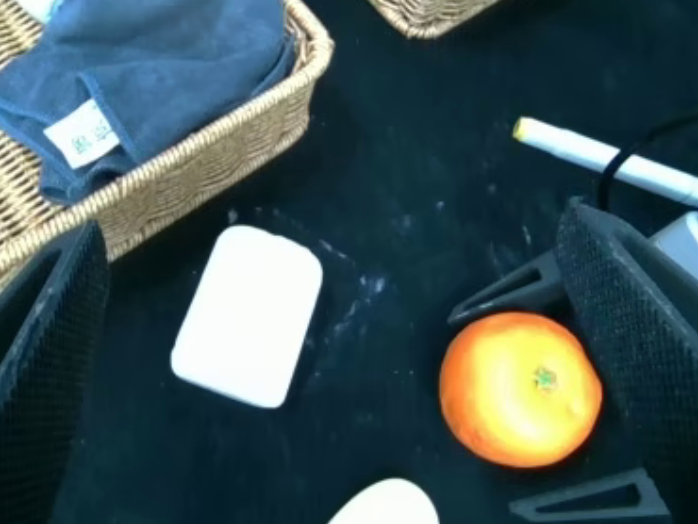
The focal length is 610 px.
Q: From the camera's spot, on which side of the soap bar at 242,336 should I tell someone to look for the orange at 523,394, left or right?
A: right
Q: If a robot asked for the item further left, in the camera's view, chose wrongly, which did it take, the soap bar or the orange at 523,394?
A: the orange
